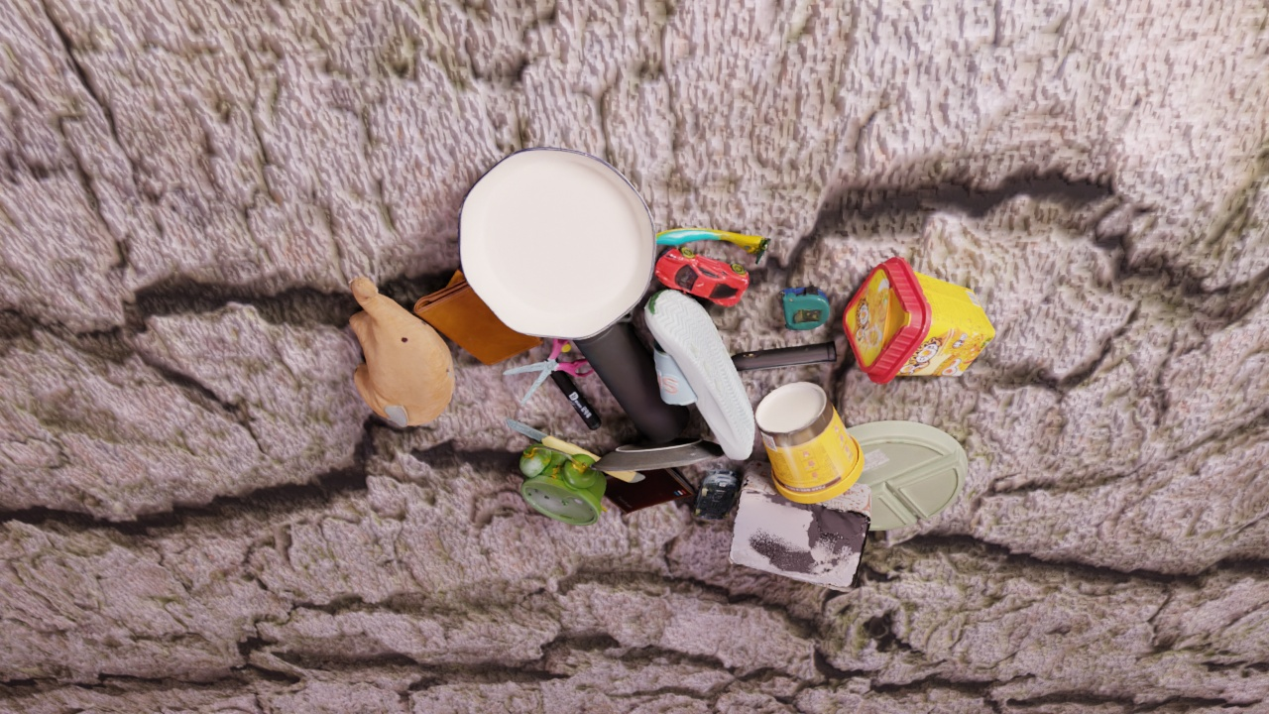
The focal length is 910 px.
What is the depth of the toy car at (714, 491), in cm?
129.8
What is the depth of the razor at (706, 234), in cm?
98.3
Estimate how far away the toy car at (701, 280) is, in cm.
101.8
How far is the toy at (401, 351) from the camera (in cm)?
108.4
